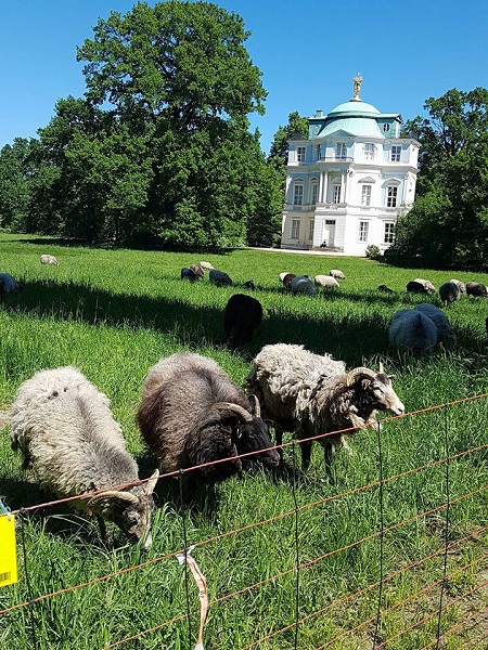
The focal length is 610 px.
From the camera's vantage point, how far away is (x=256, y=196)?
48938mm

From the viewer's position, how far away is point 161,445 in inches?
208

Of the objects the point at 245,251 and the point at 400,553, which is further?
the point at 245,251

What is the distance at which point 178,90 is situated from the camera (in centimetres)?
4531

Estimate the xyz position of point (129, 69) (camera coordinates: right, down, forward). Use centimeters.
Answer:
(-828, -1848, 4378)

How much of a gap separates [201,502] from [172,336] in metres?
5.74

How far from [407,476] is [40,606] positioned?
3.37 m

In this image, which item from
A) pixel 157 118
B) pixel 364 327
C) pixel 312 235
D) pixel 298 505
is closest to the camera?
pixel 298 505

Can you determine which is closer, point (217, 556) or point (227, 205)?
point (217, 556)

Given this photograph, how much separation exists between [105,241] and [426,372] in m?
49.9

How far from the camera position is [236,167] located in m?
45.1

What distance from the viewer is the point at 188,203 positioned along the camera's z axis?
4494 centimetres

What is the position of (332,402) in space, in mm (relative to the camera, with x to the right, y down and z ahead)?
(811, 712, 5555)

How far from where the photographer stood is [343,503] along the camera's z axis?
4.89 meters

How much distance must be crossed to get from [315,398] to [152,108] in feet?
144

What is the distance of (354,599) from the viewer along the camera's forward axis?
4.02 metres

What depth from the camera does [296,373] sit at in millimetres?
6129

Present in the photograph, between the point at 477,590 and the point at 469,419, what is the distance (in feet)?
8.51

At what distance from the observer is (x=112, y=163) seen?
42.5 metres

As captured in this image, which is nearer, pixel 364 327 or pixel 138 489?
pixel 138 489

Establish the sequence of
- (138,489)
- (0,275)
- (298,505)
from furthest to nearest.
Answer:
(0,275)
(298,505)
(138,489)

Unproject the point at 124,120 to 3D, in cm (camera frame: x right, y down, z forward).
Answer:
(-900, -1535, 4544)

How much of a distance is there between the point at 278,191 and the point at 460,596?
5082 centimetres
